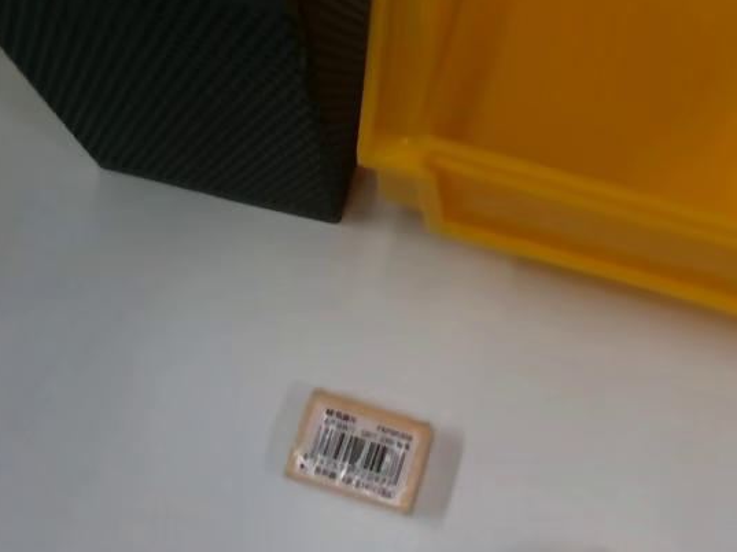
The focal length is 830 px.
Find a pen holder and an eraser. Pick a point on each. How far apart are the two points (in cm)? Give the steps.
Pen holder: pixel (176, 51), depth ≈ 16.3 cm
Eraser: pixel (360, 451), depth ≈ 20.3 cm
Gap in the image plane ≈ 9.4 cm
Depth gap = 20.3 - 16.3 = 4.0 cm
Distance = √(gap in the image plane² + depth gap²) = √(9.4² + 4.0²) = 10.2 cm
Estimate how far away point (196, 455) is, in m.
0.215
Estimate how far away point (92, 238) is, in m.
0.234
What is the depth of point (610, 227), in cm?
18.1
